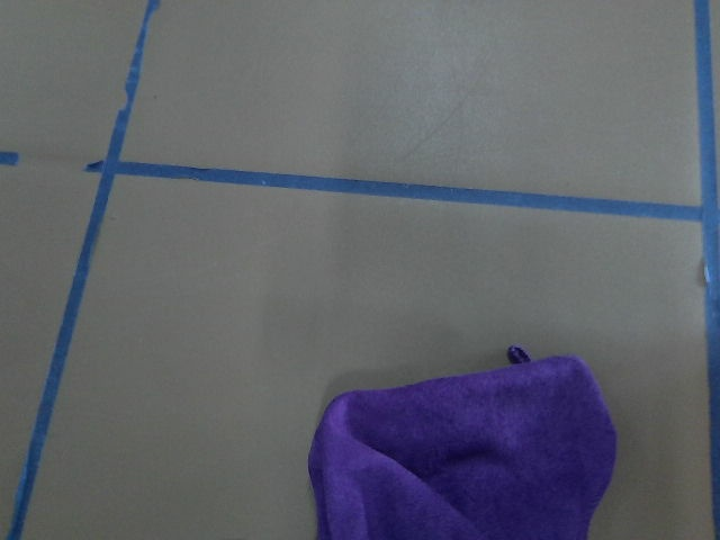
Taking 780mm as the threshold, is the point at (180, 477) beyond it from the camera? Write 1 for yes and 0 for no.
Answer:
0
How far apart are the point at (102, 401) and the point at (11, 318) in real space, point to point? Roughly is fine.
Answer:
88mm.
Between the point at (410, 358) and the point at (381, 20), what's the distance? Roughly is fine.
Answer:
245mm.
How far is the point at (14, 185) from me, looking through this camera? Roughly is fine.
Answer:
372mm.
